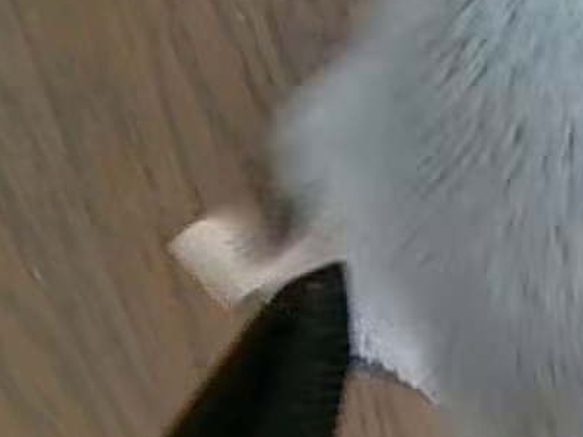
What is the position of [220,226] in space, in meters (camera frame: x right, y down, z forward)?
(-0.012, 0.002, 0.188)

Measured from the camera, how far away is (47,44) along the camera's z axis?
0.602 feet

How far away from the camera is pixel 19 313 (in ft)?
0.690

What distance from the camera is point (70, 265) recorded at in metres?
0.202

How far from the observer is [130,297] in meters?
0.202

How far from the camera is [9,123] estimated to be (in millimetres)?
193

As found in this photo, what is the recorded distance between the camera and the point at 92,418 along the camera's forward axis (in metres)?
0.217

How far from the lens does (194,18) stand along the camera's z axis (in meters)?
0.173

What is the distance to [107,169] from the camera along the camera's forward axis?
191mm

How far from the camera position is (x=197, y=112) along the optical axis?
18.1cm
